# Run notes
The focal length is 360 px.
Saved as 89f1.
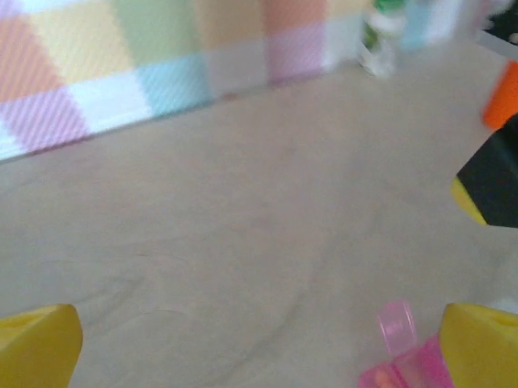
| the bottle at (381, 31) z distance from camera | 48 cm |
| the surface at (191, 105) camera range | 52 cm |
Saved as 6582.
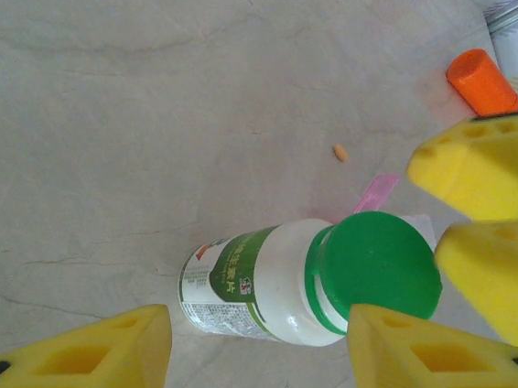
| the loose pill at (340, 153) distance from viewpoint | 30 cm |
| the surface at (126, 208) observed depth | 19 cm |
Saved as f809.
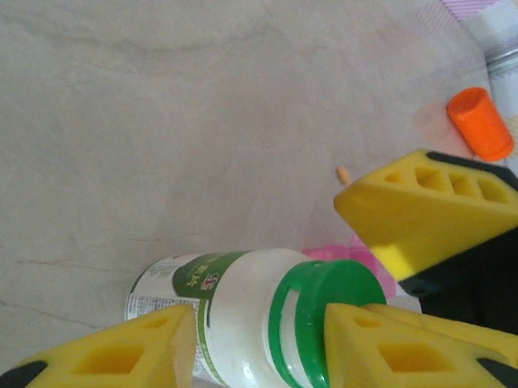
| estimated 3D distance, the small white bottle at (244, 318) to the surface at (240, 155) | 13 cm |
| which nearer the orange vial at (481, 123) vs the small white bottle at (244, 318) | the small white bottle |
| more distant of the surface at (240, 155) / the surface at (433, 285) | the surface at (240, 155) |
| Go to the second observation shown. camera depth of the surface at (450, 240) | 11 cm |
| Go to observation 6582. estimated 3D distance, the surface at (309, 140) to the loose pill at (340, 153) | 3 cm |
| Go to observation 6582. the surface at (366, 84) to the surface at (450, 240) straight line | 29 cm |
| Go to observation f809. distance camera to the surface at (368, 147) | 34 cm |
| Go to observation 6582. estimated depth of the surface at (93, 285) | 17 cm |
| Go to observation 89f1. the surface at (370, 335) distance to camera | 30 cm |
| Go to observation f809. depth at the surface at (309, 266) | 11 cm |
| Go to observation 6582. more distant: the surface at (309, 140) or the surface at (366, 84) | the surface at (366, 84) |
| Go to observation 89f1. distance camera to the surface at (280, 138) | 46 cm |
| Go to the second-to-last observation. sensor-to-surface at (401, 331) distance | 7 cm |
